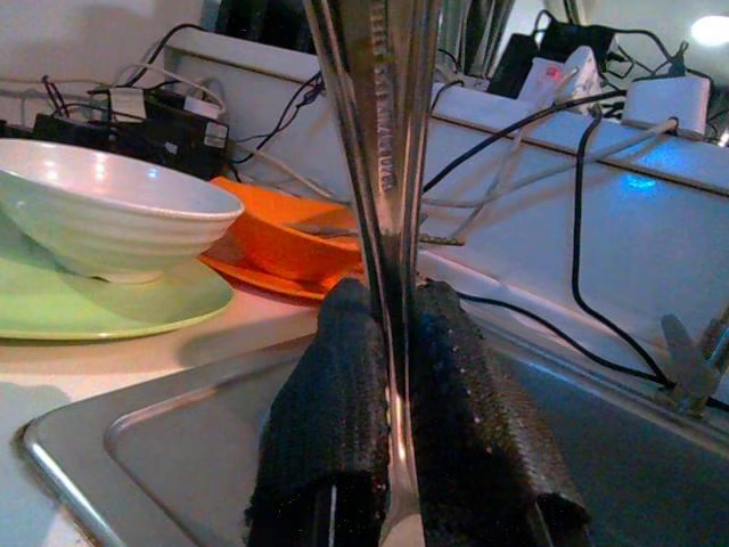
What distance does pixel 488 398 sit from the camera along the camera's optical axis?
0.207 feet

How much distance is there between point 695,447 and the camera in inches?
14.47

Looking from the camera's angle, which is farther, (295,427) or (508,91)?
(508,91)

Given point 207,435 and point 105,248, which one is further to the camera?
point 105,248

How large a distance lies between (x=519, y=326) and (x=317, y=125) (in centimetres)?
38.1

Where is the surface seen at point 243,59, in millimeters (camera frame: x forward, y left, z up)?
(702, 186, 326)

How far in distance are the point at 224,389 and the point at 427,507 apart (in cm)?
18.8

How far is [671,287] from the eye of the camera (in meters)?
0.43

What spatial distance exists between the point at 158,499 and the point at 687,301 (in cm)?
46.9

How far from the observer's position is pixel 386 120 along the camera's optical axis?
0.08 m

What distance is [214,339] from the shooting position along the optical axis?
28.0cm

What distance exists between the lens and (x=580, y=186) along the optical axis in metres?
0.42

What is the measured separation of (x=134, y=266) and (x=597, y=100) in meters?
0.47

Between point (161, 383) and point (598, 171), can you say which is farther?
point (598, 171)

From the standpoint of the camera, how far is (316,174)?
0.64m

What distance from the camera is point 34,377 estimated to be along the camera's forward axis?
20.1 centimetres

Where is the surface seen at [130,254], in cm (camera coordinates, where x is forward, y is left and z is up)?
(27.1, 13.9, 0.9)

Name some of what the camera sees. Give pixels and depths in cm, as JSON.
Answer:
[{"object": "silver utensil handle", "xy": [382, 138], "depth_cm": 7.8}]
